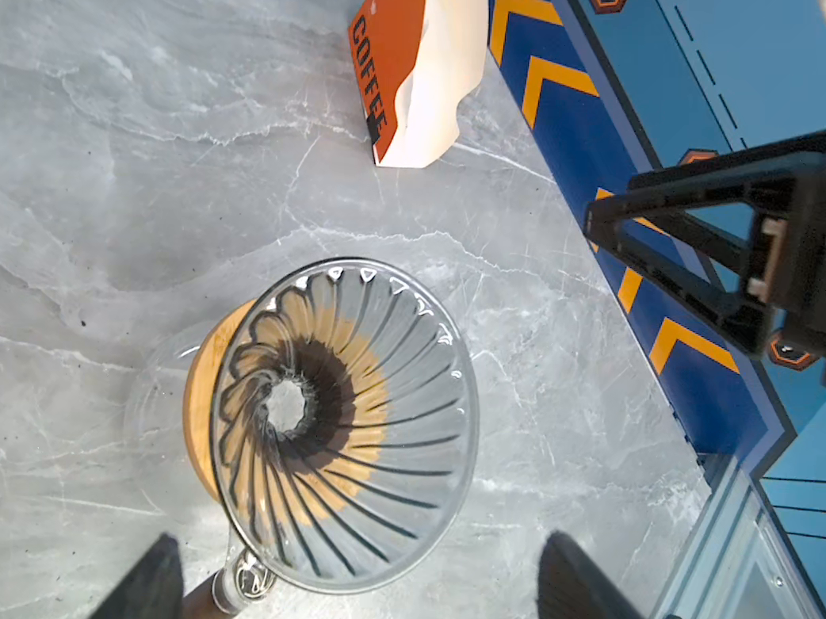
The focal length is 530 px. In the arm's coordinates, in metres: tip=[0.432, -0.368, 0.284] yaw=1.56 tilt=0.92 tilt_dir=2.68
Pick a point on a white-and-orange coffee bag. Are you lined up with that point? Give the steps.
White-and-orange coffee bag: pixel (418, 51)
Going straight down, the gripper lands at: (130, 495)
Error right in the picture ≈ 0.144 m
Error up in the picture ≈ 0.277 m
Picture right, in the arm's axes = (cos(yaw), sin(yaw)) = (cos(1.56), sin(1.56)) = (0.011, 1.000)
Picture up, in the arm's axes = (-sin(yaw), cos(yaw)) = (-1.000, 0.011)
Move = error right · picture right + error up · picture up = 0.144 · (0.011, 1.000) + 0.277 · (-1.000, 0.011) = (-0.275, 0.147) m
Goal = tip + move = (0.432, -0.368) + (-0.275, 0.147) = (0.157, -0.221) m
Length of the move = √((-0.275)² + 0.147²) = 0.312 m
Lined up (within 0.02 m)? 0.312 ≥ 0.02, so no
